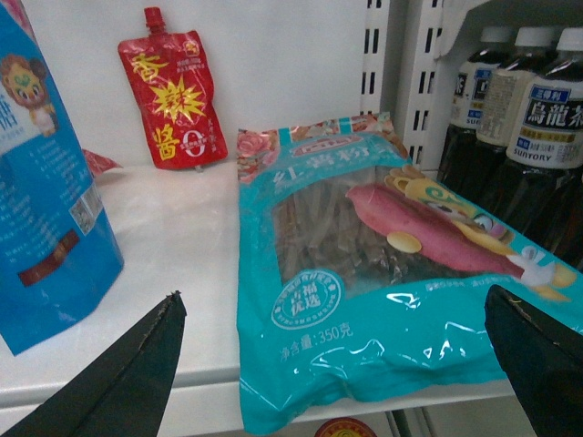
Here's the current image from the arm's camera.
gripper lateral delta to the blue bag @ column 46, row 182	15.5 cm left
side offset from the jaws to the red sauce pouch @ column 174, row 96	15.1 cm left
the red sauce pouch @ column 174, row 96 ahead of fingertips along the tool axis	36.5 cm
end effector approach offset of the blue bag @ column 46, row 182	12.2 cm
